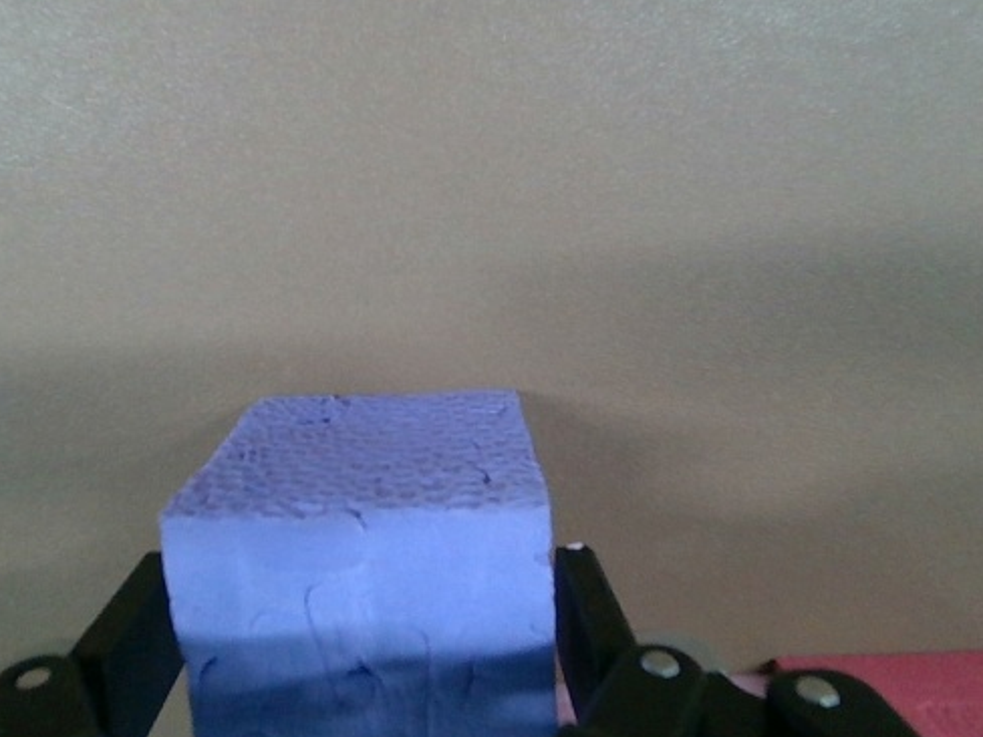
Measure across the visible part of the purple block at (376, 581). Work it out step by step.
Actual size: about 5.9 cm
Edges: (169, 588), (550, 577)
Apparent size = sqrt((550 - 169)^2 + (588 - 577)^2) = 381 px
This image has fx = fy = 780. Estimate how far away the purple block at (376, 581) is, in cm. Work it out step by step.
Depth = focal length * actual size / apparent size = 780 * 5.9 / 381 = 12.1 cm
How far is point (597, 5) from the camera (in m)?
0.164
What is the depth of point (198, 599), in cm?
12.0
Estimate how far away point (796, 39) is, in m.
0.163
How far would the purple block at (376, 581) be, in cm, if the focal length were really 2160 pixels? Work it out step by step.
Depth = focal length * actual size / apparent size = 2160 * 5.9 / 381 = 33.4 cm
